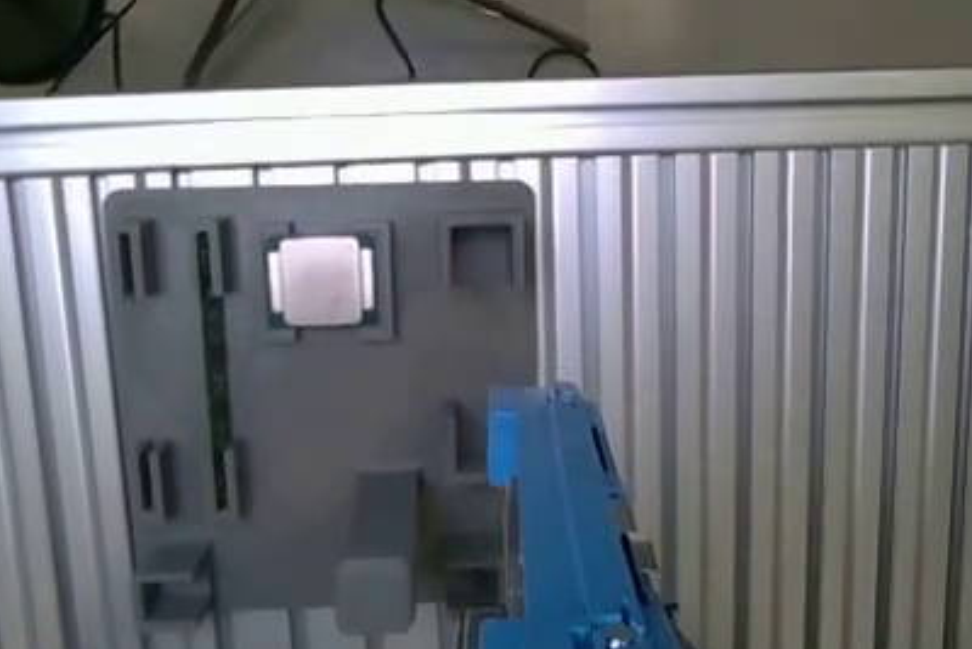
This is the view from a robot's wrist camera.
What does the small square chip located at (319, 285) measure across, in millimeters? about 51 millimeters
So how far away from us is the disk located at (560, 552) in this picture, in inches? about 6.2 inches
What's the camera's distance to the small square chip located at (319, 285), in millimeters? about 458 millimeters
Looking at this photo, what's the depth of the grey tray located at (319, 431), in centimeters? about 47.8 centimeters
